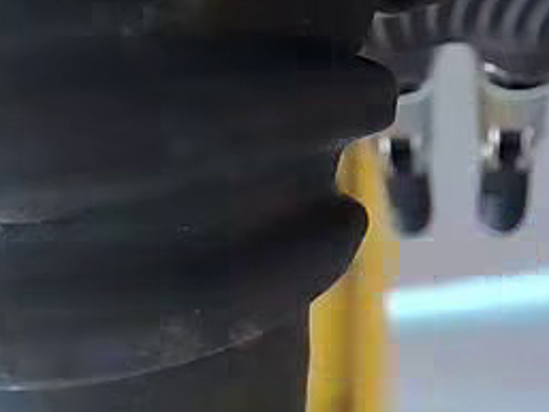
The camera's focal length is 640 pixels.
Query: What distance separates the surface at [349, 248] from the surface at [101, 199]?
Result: 2.3 cm
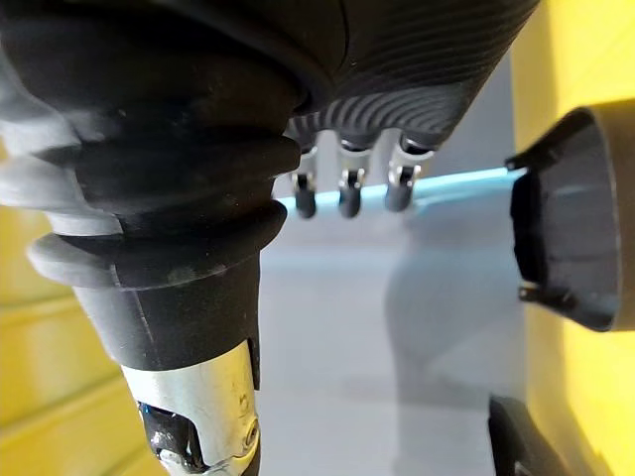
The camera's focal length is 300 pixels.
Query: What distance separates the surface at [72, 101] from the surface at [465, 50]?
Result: 7.8 cm
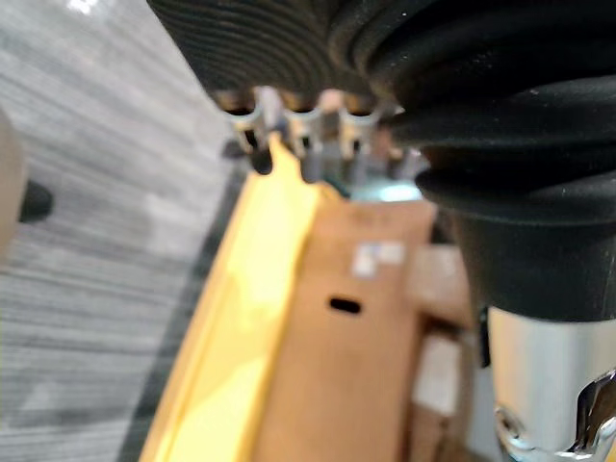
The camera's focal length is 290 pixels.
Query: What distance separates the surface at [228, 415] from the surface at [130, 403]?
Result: 22.1 cm
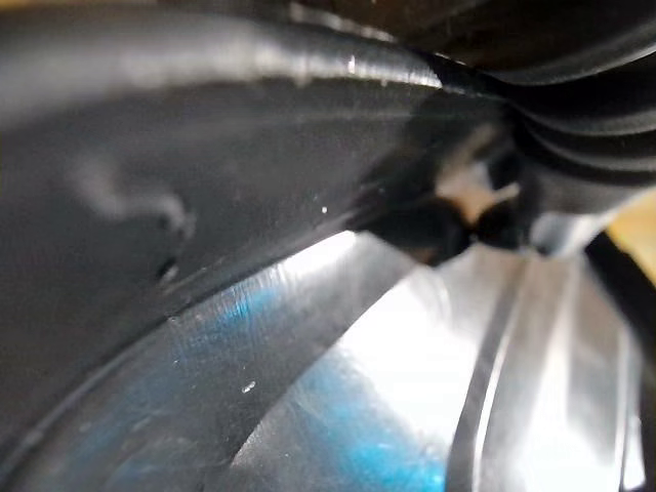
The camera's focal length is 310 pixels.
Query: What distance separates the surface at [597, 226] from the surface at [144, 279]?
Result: 11.1 cm
